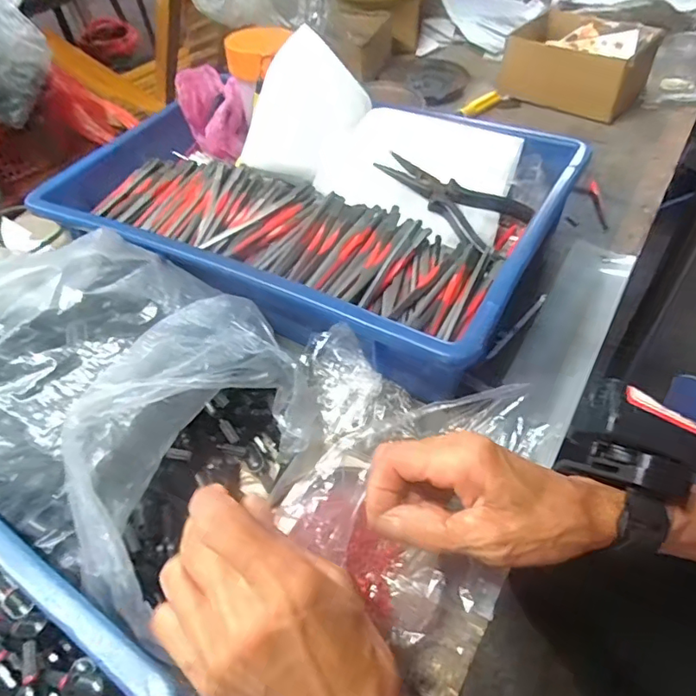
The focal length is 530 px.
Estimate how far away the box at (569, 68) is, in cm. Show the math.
Edge pixels: (506, 42), (647, 79)
Actual span ≈ 17.8 cm
Span in pixels = sqrt((647 - 506)^2 + (79 - 42)^2) = 146 px
Distance from the camera = focal length * actual span / span in pixels = 530 * 17.8 / 146 = 64.6 cm
